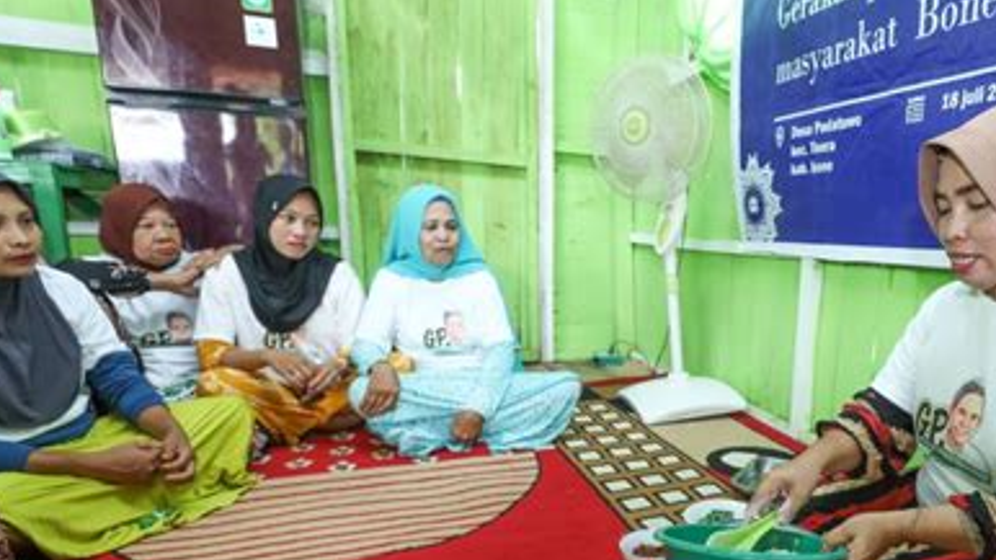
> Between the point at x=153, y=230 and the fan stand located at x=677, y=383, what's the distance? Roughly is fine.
1.8 m
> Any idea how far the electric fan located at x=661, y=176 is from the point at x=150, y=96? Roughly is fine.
1.7 m
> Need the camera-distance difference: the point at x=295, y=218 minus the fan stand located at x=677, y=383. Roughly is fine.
-0.3 m
